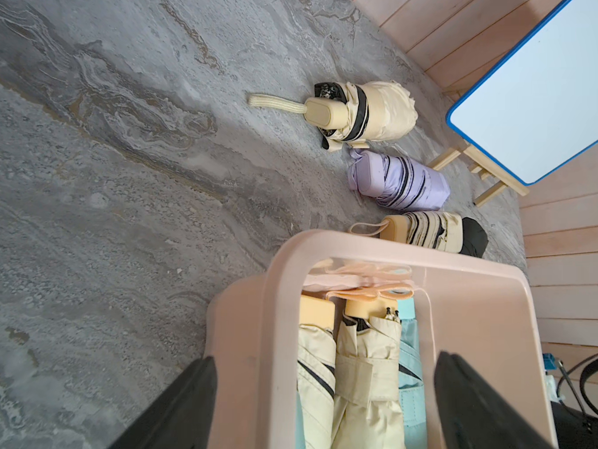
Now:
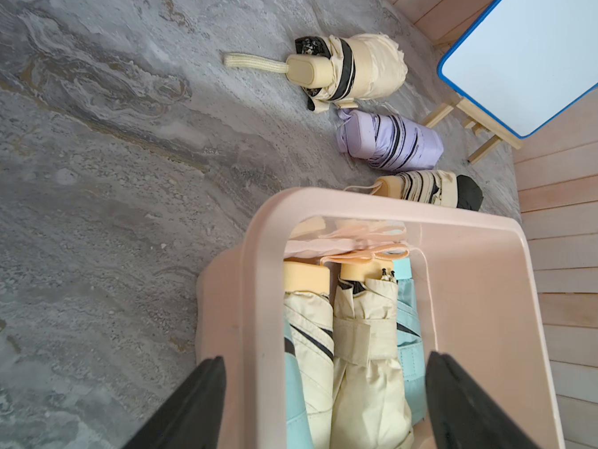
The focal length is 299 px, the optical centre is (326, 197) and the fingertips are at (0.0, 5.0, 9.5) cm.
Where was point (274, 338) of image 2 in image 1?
[289, 372]
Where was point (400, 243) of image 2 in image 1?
[405, 283]
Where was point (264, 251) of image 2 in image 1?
[285, 288]
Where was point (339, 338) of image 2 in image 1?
[341, 375]
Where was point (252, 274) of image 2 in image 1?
[272, 309]
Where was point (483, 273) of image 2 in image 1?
[486, 318]
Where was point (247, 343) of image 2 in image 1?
[263, 376]
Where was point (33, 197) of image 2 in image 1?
[68, 218]
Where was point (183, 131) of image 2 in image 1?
[206, 163]
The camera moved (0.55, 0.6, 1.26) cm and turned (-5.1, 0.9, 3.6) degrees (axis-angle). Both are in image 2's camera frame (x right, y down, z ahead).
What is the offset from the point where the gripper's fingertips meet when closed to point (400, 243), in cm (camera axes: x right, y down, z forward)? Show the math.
Same point in image 1: (405, 283)
Lens distortion: small
With the camera's turn undone = (405, 283) rotated by (5.1, -0.9, -3.6) degrees = (403, 250)
Shift in y = 250 - 243 = 7 px, too small to triangulate
Depth: about 27.7 cm
Right of the camera: about 6.9 cm
Down from the camera: about 4.0 cm
Offset = (right, down, depth) - fingertips = (6.9, 4.0, 27.7) - (0.0, 5.0, 9.5) = (6.9, -1.0, 18.2) cm
Is that point where the fingertips would close? no
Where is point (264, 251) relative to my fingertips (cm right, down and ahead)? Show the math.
Same point in image 1: (285, 288)
Lens distortion: small
With the camera's turn undone = (285, 288) rotated by (5.1, -0.9, -3.6) degrees = (286, 262)
Shift in x = 286 - 264 = 22 px
Pixels from centre = 286 - 326 = -40 px
Depth = (focal length * move right - pixels from centre * move ahead) / shift = (299 * 0.55 - (-40) * 1.26) / 22 = (164.45 - (-50.4)) / 22 = 214.85 / 22 = 9.8 cm
Right of the camera: about -2.0 cm
Down from the camera: about 1.6 cm
Offset = (right, down, depth) - fingertips = (-2.0, 1.6, 9.8) - (0.0, 5.0, 9.5) = (-2.0, -3.4, 0.3) cm
Is that point where the fingertips would close? no
